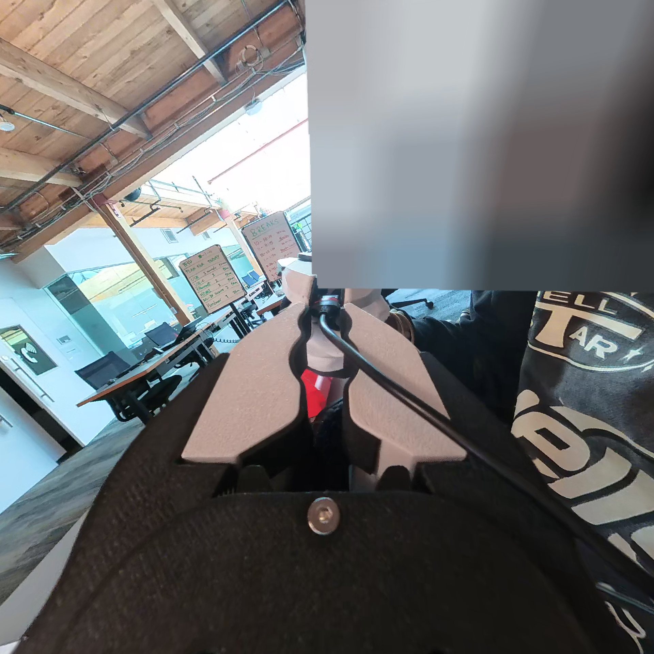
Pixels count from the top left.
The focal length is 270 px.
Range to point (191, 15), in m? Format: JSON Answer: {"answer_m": 2.78}
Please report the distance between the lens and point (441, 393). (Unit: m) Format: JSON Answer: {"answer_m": 0.08}
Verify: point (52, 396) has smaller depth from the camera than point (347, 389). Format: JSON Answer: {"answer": false}
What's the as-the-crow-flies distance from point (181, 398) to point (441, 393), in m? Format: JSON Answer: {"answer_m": 0.07}
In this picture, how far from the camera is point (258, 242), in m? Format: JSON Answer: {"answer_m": 1.49}
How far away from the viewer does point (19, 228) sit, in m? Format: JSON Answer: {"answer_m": 4.11}
